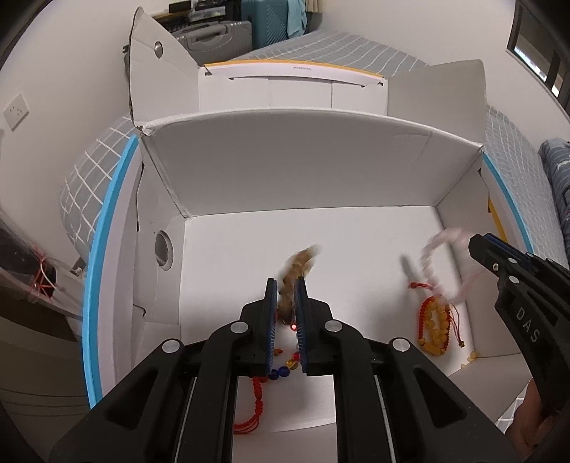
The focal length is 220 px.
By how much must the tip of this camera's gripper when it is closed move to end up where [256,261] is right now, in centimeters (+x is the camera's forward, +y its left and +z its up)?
(7.7, 2.5, 0.8)

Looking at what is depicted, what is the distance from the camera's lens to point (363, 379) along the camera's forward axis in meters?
0.050

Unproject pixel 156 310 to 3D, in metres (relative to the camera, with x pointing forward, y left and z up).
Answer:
(0.136, 0.094, -0.057)

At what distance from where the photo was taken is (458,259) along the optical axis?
215mm

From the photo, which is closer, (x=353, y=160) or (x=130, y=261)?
(x=130, y=261)

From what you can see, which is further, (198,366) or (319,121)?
(319,121)

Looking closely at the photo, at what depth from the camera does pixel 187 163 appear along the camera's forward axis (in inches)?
6.20

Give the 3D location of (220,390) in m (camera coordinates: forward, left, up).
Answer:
(0.047, 0.017, -0.043)

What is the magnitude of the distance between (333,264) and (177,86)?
26.6 cm

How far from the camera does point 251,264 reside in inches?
8.09

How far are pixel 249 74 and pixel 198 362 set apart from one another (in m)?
0.383

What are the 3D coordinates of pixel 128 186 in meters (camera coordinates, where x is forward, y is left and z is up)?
(0.109, 0.096, 0.030)

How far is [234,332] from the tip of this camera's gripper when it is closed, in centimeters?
6.0

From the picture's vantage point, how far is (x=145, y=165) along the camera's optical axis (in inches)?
5.22

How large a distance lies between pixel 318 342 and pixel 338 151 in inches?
5.78

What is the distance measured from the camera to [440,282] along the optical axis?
0.675 ft

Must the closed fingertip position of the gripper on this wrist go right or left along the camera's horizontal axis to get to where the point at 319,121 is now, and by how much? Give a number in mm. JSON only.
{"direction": "right", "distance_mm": 26}

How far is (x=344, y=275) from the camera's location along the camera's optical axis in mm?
206

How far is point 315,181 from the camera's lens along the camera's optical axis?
19.9 cm

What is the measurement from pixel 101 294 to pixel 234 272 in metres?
0.132

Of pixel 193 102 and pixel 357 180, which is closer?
pixel 357 180

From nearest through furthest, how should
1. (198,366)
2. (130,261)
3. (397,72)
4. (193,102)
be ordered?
(198,366) < (130,261) < (193,102) < (397,72)

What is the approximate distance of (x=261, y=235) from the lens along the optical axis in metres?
0.220

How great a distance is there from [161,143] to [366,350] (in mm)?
174

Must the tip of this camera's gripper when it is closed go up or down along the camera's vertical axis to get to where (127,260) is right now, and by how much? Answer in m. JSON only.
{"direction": "up", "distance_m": 0.019}

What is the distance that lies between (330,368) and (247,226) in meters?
0.176

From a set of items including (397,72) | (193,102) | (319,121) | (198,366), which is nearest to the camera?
(198,366)
